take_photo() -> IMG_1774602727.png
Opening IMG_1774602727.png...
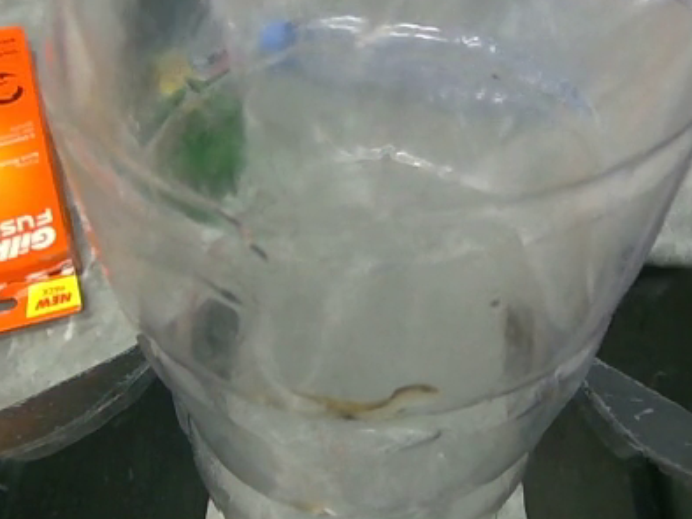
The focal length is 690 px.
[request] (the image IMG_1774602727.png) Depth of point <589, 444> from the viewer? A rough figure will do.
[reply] Roughly 85 mm.
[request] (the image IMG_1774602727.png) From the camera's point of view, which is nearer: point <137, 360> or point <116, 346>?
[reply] It looks like point <137, 360> is nearer.
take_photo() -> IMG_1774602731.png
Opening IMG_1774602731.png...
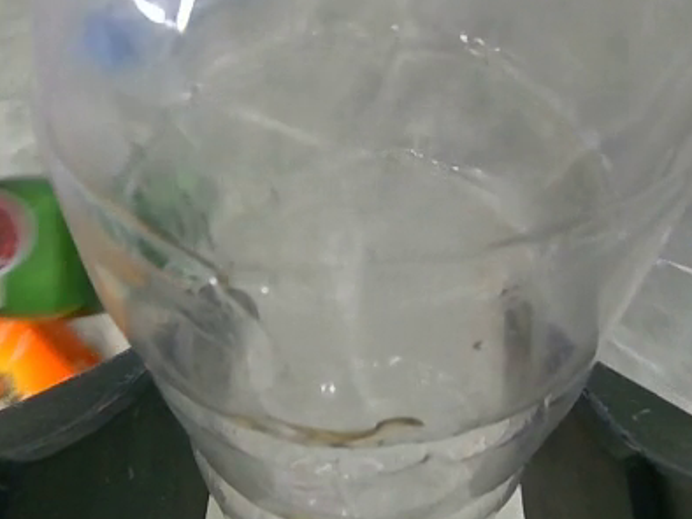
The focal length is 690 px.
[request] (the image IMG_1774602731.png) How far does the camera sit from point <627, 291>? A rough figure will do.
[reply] Roughly 280 mm from the viewpoint.
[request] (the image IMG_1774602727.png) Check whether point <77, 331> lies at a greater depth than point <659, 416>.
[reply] Yes.
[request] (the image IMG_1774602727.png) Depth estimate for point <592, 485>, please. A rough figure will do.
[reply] About 84 mm.
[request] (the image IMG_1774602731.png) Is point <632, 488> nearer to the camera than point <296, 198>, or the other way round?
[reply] Point <632, 488> is closer to the camera.
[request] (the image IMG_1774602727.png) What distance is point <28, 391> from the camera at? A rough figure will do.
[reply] 362 mm.
